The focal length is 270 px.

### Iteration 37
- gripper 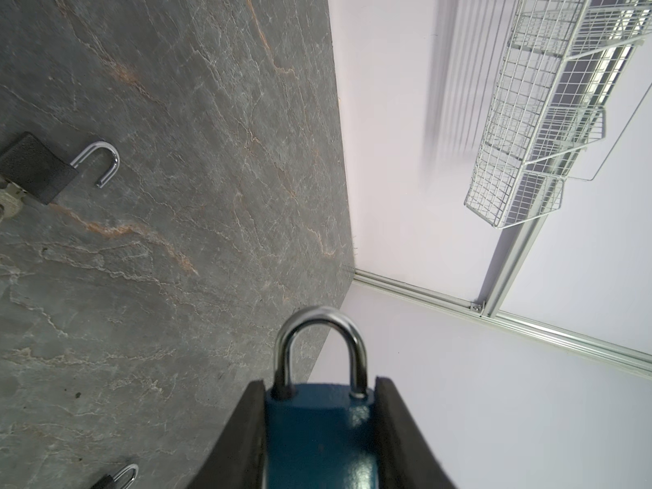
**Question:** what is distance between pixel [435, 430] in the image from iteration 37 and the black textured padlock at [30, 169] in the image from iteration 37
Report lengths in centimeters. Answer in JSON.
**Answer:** {"result_cm": 80.6}


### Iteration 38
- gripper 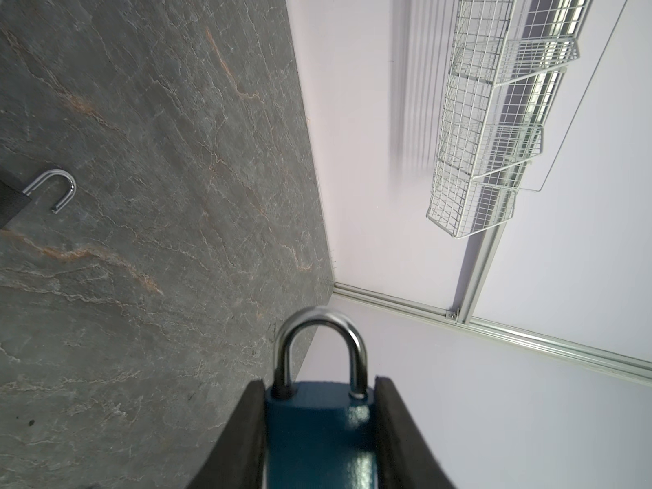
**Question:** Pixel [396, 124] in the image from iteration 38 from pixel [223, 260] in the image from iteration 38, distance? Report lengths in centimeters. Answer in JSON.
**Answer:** {"result_cm": 40.3}

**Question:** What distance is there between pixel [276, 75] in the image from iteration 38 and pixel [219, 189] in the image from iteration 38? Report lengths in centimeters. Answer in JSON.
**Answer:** {"result_cm": 20.9}

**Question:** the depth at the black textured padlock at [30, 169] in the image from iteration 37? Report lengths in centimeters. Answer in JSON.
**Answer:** {"result_cm": 15.8}

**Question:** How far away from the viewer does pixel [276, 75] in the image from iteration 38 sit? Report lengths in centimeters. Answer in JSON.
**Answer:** {"result_cm": 43.7}

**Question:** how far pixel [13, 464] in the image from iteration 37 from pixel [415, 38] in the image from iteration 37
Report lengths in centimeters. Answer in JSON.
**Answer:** {"result_cm": 65.1}

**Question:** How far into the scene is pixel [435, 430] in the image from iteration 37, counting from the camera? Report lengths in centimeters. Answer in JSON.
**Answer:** {"result_cm": 66.3}

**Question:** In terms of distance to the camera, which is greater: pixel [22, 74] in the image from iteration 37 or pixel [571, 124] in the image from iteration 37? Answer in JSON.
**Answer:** {"result": "pixel [571, 124] in the image from iteration 37"}

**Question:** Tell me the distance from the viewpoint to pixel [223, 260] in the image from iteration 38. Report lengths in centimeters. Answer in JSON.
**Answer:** {"result_cm": 39.3}

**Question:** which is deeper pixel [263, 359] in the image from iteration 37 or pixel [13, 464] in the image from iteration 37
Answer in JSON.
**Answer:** {"result": "pixel [263, 359] in the image from iteration 37"}

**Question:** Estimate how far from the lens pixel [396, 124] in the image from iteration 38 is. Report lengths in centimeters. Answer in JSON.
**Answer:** {"result_cm": 54.0}

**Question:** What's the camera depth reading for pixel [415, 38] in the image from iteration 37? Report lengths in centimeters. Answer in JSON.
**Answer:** {"result_cm": 45.2}

